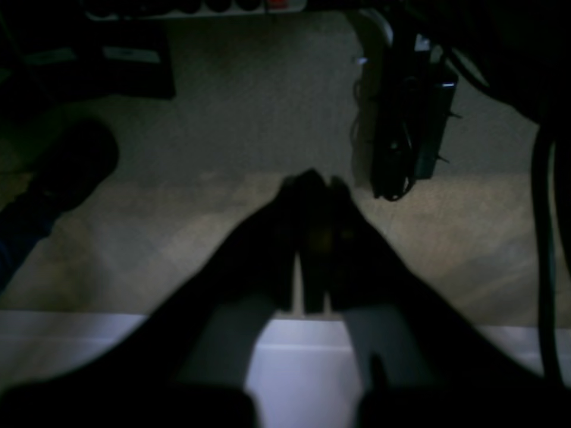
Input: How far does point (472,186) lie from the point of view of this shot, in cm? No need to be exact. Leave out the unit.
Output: 70
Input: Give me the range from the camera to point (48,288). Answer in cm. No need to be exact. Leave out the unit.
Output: 111
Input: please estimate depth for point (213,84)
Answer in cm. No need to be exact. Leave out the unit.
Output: 61
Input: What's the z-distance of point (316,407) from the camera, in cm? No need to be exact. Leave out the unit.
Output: 103
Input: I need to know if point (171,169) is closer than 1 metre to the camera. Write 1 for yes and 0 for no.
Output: 1
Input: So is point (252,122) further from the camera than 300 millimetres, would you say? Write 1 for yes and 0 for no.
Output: 1
